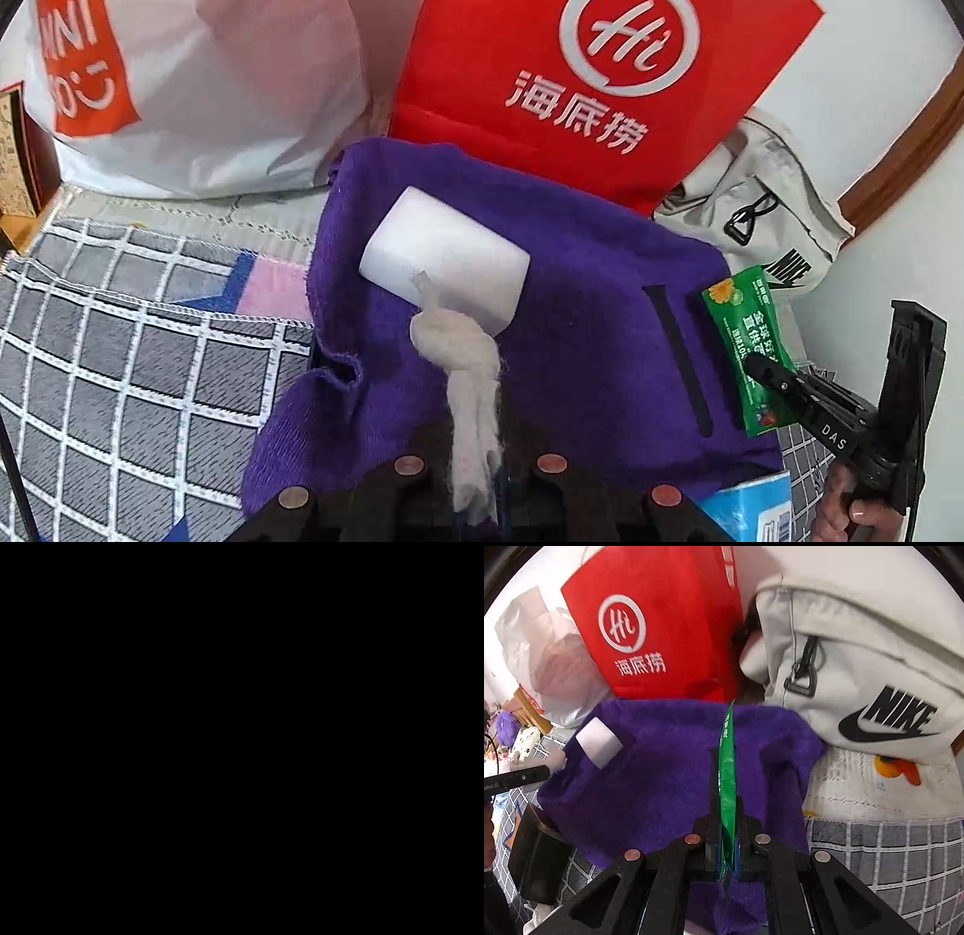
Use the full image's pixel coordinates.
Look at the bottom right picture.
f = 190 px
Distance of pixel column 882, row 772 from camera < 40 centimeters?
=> Yes
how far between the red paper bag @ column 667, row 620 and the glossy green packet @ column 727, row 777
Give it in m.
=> Around 0.173 meters
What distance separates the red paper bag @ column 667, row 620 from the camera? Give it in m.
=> Around 0.169 meters
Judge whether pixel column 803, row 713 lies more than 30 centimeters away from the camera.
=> No
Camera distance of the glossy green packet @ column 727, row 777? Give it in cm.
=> Around 10.5 centimeters
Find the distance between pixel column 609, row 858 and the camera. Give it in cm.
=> Around 15.0 centimeters
